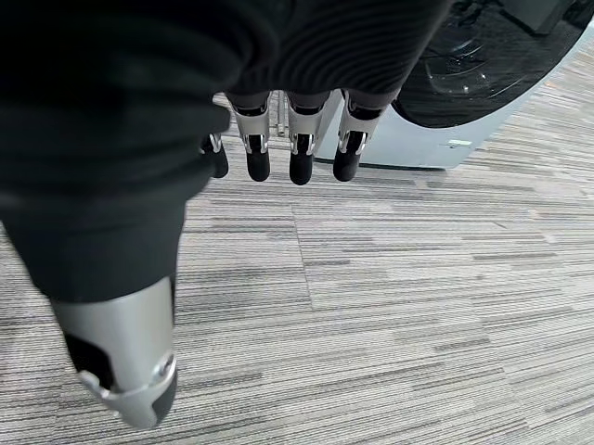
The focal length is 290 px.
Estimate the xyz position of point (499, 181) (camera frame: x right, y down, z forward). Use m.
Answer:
(0.860, -0.213, 1.154)

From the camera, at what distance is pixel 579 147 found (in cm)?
155.5

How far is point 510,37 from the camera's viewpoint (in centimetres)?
65.1

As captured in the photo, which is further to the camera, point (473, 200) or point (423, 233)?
point (473, 200)

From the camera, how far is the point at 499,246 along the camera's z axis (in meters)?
0.95

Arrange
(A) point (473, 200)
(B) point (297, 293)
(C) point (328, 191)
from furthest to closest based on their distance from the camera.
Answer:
(A) point (473, 200) → (C) point (328, 191) → (B) point (297, 293)

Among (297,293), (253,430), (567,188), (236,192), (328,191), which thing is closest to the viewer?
(253,430)

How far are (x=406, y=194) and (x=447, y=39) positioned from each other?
1.435 feet

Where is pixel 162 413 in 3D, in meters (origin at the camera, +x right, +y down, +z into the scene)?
(-0.031, 0.047, 0.077)

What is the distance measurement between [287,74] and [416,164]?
1.02 m

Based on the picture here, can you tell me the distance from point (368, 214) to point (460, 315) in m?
0.36

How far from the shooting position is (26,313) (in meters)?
0.51

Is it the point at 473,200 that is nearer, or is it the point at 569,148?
the point at 473,200

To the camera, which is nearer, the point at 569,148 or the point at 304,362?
the point at 304,362

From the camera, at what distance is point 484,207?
103.5 centimetres

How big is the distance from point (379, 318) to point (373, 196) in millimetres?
394

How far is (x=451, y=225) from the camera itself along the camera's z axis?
3.075 ft

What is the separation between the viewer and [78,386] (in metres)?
0.48

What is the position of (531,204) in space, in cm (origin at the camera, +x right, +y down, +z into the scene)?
(96.5, -11.9, 112.9)

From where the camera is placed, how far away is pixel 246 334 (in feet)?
1.92

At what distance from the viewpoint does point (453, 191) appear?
1.04 m

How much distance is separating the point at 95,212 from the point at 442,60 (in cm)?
84.3

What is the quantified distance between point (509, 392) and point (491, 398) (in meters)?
0.06
